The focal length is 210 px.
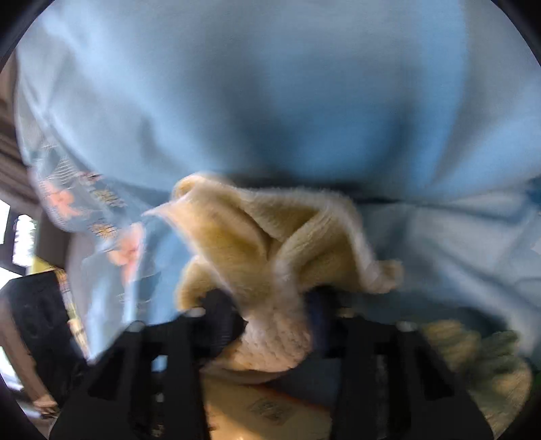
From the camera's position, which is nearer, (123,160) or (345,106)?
(345,106)

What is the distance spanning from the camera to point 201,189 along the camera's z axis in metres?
0.10

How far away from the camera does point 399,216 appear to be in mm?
95

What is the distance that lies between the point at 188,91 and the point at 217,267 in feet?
0.25

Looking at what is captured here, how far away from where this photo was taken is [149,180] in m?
0.15

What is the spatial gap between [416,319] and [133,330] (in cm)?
13.6

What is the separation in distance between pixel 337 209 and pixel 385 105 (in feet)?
0.14

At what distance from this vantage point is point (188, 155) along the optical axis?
104 mm

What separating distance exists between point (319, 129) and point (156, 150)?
3.80 inches

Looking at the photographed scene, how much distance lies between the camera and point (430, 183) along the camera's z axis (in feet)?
0.23

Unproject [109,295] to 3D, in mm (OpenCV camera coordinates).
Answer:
(-275, 127, 255)

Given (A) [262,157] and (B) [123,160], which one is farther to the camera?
(B) [123,160]

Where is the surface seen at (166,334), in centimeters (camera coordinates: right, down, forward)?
(-4.1, 4.4, 6.5)

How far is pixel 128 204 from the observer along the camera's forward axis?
227 millimetres

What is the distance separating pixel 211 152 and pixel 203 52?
0.177 feet

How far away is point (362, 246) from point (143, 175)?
0.16m

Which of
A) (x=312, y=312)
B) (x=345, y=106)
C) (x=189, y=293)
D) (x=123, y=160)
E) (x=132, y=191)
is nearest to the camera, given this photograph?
(x=345, y=106)

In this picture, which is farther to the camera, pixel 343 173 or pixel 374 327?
pixel 343 173

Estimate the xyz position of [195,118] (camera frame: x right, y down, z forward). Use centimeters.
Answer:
(-3.3, -4.4, 7.7)

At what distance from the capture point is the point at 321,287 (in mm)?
93

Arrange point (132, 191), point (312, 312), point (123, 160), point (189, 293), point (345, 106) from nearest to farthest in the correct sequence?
point (345, 106) → point (312, 312) → point (189, 293) → point (123, 160) → point (132, 191)

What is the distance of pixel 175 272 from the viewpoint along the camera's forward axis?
0.19 meters

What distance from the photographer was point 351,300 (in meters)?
0.10
